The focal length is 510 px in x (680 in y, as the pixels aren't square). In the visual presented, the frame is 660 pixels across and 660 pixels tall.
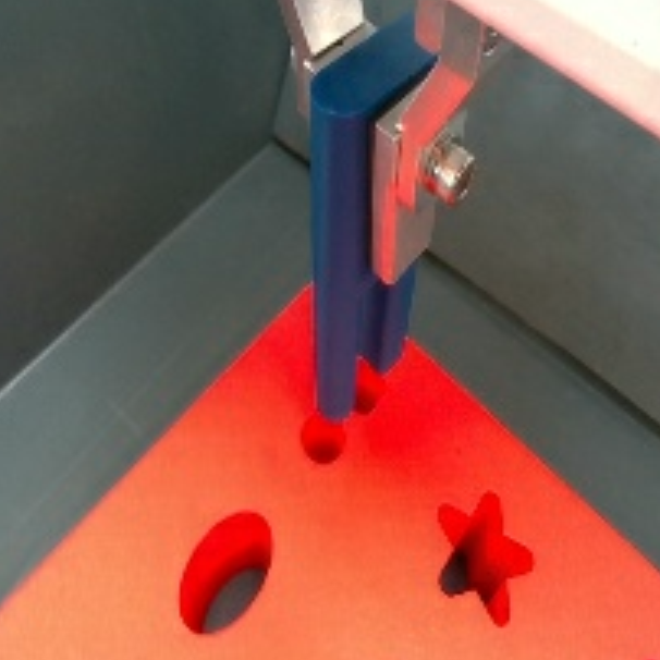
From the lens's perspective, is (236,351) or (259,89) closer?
(236,351)

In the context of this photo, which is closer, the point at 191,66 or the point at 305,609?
the point at 305,609

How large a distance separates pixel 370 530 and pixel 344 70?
4.96 inches

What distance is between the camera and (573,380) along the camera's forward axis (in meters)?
0.290

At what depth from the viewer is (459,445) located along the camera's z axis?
0.211 m

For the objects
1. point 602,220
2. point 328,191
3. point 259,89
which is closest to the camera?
point 328,191

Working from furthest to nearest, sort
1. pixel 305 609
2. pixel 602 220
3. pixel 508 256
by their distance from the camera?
pixel 508 256 > pixel 602 220 > pixel 305 609

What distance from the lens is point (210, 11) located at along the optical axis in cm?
30.5

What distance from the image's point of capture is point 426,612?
0.180 m

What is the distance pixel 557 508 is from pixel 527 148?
0.540 feet

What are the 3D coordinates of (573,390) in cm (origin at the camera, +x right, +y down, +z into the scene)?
(14.0, 2.6, 28.7)

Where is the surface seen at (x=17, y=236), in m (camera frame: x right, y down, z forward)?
(-0.154, -0.035, 0.254)

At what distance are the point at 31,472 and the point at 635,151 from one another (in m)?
0.334

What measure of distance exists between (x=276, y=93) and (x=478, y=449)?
0.246 meters

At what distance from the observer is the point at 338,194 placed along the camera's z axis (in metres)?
0.128

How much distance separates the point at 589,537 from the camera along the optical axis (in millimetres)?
196

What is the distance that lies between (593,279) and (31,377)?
30.9 cm

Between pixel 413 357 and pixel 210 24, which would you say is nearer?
pixel 413 357

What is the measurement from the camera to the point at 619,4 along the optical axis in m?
0.063

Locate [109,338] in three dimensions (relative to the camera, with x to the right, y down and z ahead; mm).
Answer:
(-122, 3, 286)

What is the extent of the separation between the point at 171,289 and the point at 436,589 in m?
0.200

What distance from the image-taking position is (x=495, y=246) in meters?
0.306

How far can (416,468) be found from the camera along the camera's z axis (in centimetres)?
20.6
